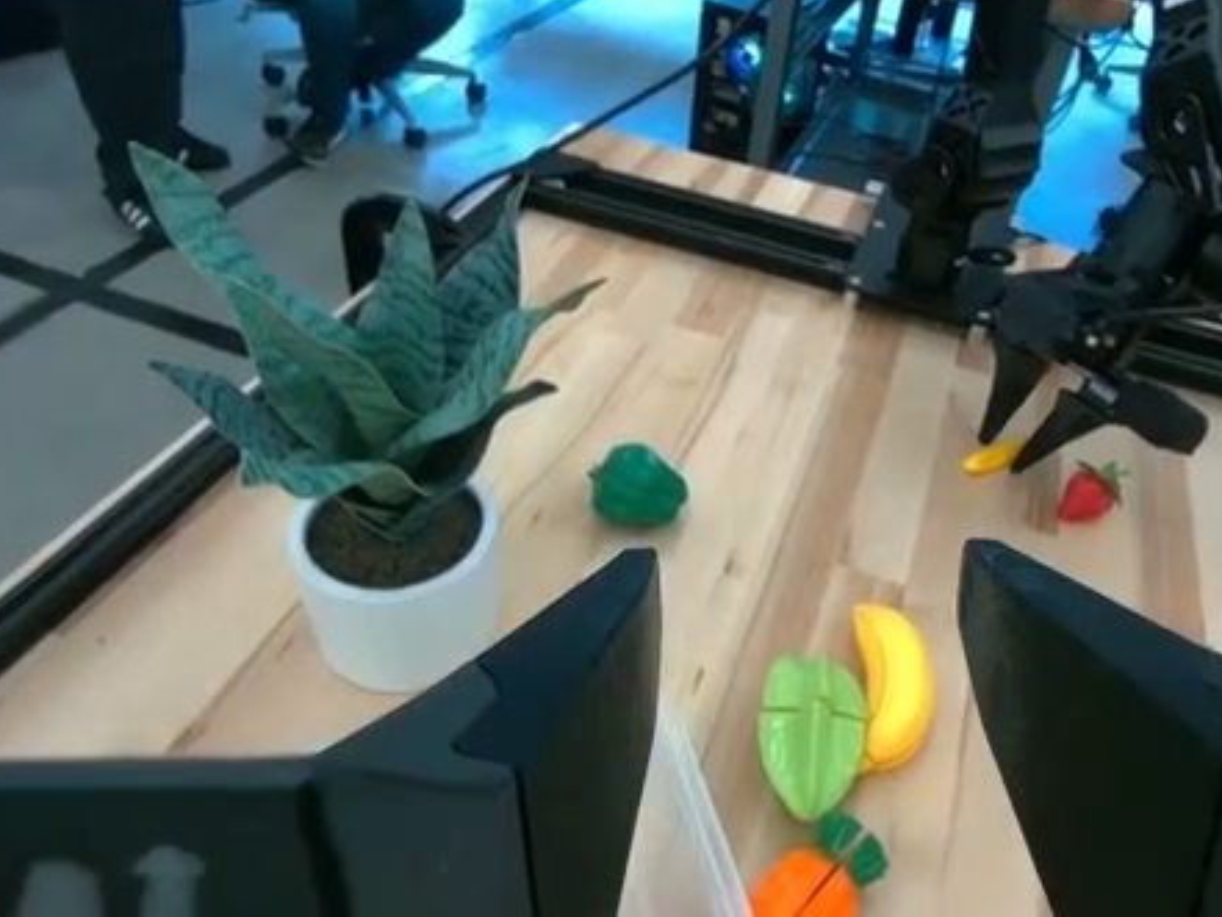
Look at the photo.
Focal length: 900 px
Question: Was the camera aimed too far right to have the green pea pod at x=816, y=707 centred?
Answer: no

Question: If the photo were rotated 180 degrees, which side would the orange carrot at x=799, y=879 end up on, right or left?
Answer: left

Question: Suppose the image is rotated 180 degrees. Which of the orange carrot or the green pea pod would end up nearer the top edge?
Answer: the orange carrot

Question: Trimming one side off the image so that the green pea pod is cut out, which side goes, the left or right?
Answer: right

